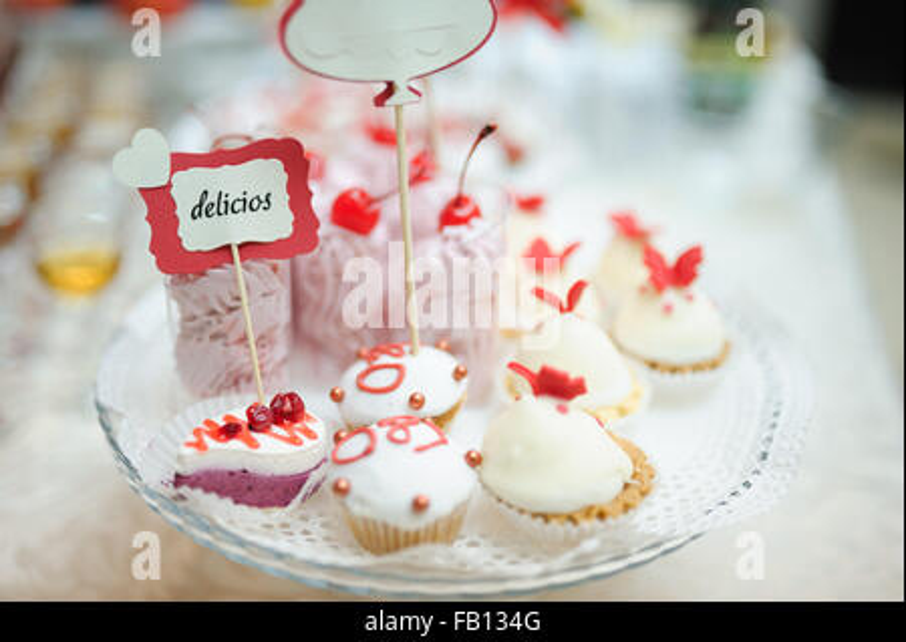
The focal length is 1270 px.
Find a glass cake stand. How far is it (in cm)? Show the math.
Position in the image: (490, 554)
Edge pixels: (127, 482), (798, 463)
Apparent size = sqrt((798 - 127)**2 + (482 - 463)**2) = 671 px
Actual size ~ 28.4 cm
Depth = focal length * actual size / apparent size = 1270 * 28.4 / 671 = 53.8 cm
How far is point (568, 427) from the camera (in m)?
0.517
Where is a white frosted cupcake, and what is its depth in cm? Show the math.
Position in the image: (560, 455)
Edge pixels: (498, 415), (635, 506)
Apparent size = sqrt((635 - 498)**2 + (506 - 415)**2) = 164 px
Actual size ~ 6.7 cm
Depth = focal length * actual size / apparent size = 1270 * 6.7 / 164 = 51.9 cm
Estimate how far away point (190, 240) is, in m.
0.524
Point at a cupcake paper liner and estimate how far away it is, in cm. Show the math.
Position in the image: (588, 514)
Edge pixels: (524, 532), (655, 475)
Apparent size = sqrt((655 - 524)**2 + (532 - 475)**2) = 143 px
Actual size ~ 5.7 cm
Depth = focal length * actual size / apparent size = 1270 * 5.7 / 143 = 50.6 cm
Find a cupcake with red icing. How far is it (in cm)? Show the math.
Position in the image: (256, 455)
Edge pixels: (176, 465), (327, 445)
Apparent size = sqrt((327 - 176)**2 + (465 - 445)**2) = 152 px
Actual size ~ 6.2 cm
Depth = focal length * actual size / apparent size = 1270 * 6.2 / 152 = 51.8 cm
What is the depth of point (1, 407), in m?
0.674
